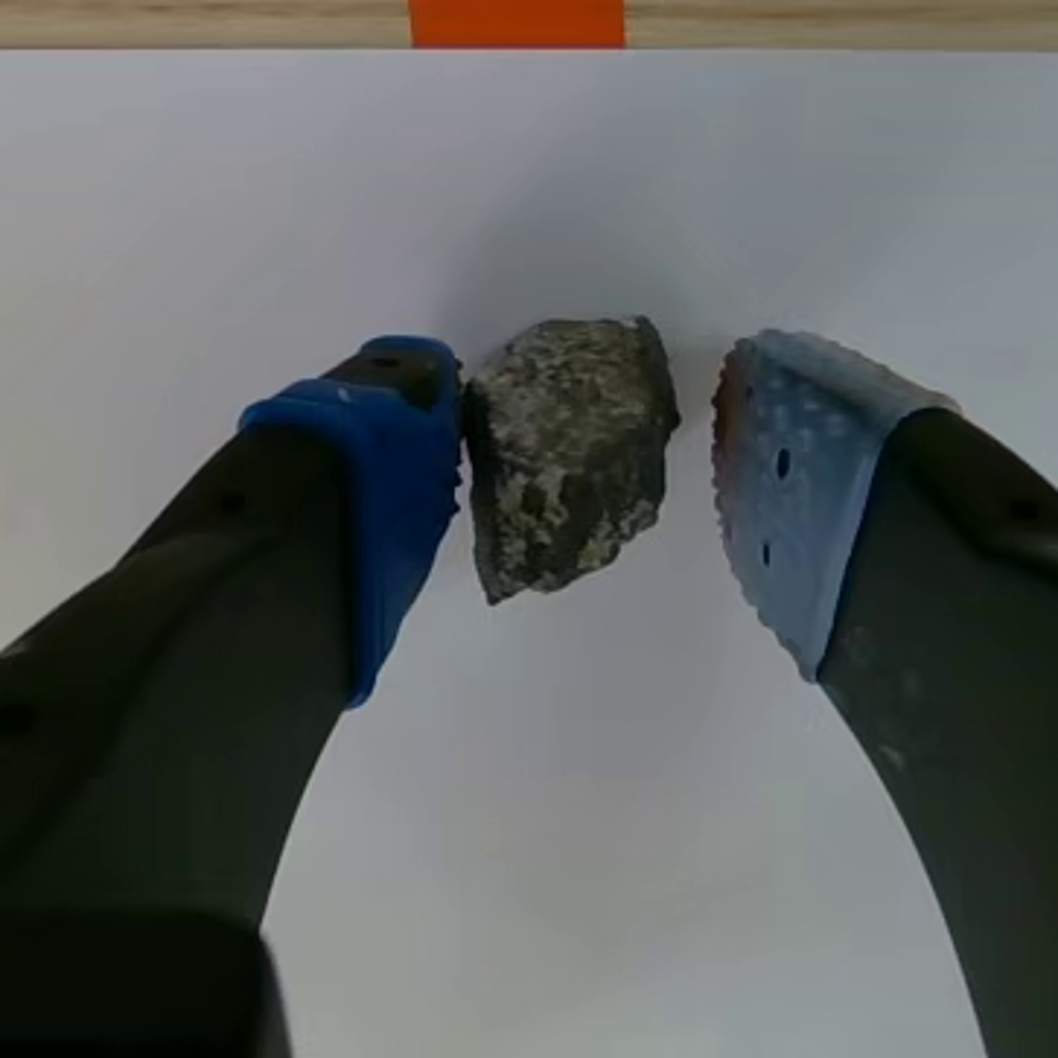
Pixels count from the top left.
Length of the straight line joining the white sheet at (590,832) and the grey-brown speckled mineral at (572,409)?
61 millimeters.
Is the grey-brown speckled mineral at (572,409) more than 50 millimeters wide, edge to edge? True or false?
False.
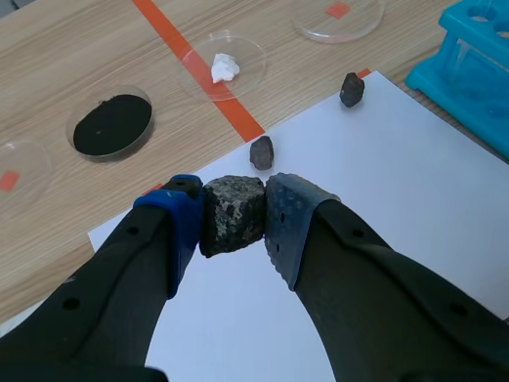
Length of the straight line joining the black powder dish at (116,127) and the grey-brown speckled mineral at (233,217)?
263 millimeters.
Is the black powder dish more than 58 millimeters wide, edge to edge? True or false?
True.
